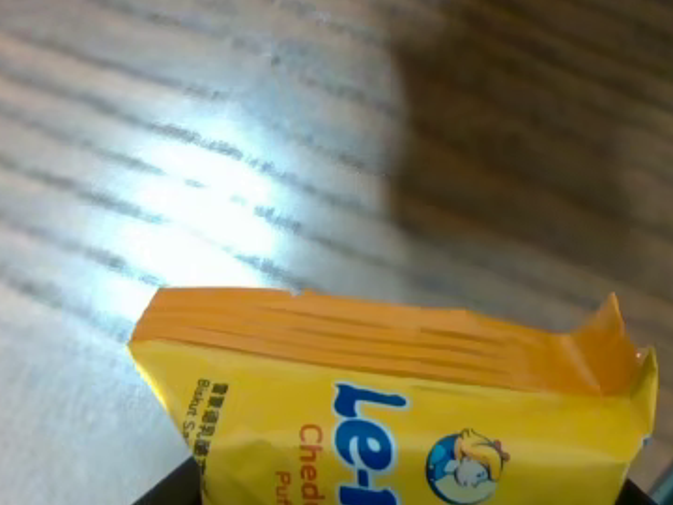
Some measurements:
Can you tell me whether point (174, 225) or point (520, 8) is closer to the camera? point (520, 8)
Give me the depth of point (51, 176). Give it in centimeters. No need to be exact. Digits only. 14
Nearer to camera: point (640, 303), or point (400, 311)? point (400, 311)
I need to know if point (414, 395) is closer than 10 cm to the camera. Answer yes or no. yes
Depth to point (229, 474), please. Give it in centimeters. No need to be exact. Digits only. 7
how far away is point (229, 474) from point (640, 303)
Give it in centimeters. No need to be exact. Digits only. 10
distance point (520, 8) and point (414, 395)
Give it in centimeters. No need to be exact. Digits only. 8
